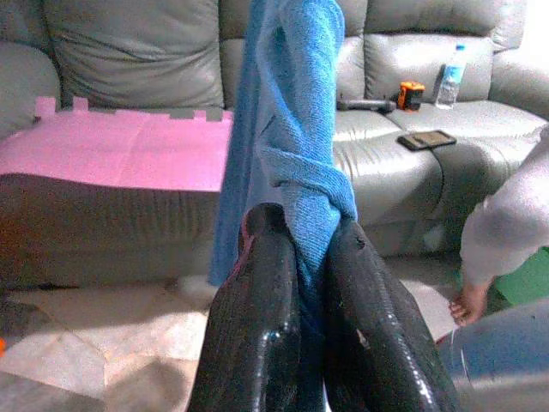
In three-dimensional space, how far apart are the blue cloth @ (296, 136) and the surface at (482, 310)?
about 1113 mm
Ranking the surface at (52, 352) and the blue cloth @ (296, 136) by distance from the camera, which comes out farther?
the surface at (52, 352)
Checking: how far is the surface at (66, 399) from the surface at (168, 208)?
about 482 mm
